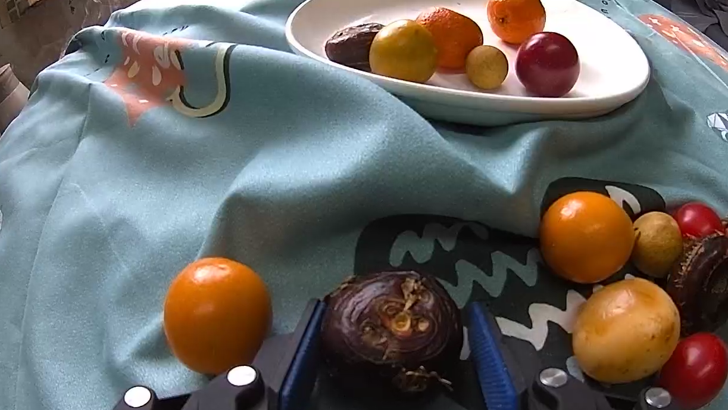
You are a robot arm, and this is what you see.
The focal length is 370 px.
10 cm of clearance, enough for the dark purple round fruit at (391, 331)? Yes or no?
Yes
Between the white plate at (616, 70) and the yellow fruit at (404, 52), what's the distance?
15.1 cm
